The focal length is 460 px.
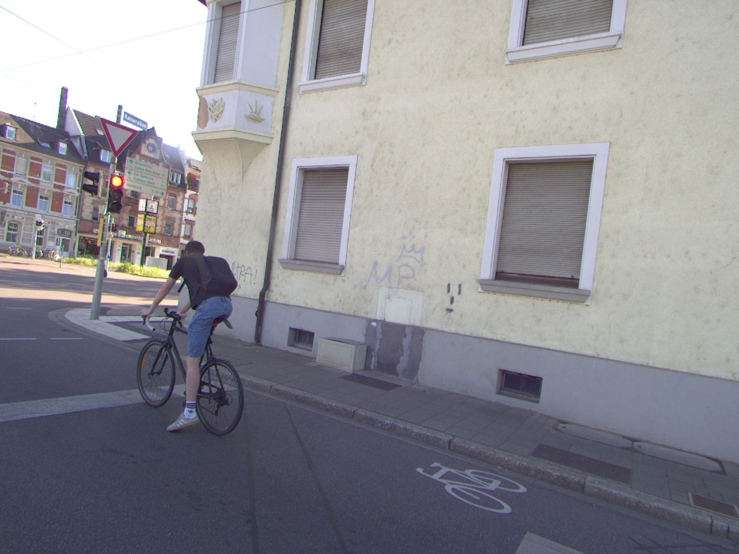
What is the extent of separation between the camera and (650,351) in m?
5.65

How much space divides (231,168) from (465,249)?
5559mm

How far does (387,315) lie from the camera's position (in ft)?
25.0

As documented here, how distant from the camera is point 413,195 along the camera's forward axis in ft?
24.7

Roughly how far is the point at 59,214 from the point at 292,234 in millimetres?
56288

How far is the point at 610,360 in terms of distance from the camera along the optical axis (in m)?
5.84

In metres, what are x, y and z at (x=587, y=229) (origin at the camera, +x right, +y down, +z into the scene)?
(2.95, -0.62, 6.17)

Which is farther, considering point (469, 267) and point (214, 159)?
point (214, 159)

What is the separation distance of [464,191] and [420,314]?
198 cm

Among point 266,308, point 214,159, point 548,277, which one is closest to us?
point 548,277

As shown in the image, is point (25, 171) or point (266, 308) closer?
point (266, 308)

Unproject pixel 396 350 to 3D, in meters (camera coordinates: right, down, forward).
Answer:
(0.44, 1.16, 7.40)

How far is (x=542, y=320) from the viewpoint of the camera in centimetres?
635

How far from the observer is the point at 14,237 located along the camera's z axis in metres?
53.2

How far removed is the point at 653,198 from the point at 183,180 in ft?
228

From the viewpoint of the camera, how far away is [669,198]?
571 cm

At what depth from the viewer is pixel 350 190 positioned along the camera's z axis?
815 centimetres

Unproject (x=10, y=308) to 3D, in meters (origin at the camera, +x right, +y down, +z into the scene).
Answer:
(-8.14, 0.70, 10.36)

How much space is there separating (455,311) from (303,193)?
12.8ft

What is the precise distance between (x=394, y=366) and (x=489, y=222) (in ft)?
8.69

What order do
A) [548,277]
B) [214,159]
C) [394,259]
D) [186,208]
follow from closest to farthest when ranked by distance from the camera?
[548,277] < [394,259] < [214,159] < [186,208]

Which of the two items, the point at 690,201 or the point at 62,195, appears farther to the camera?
the point at 62,195

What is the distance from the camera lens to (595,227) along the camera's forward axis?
239 inches
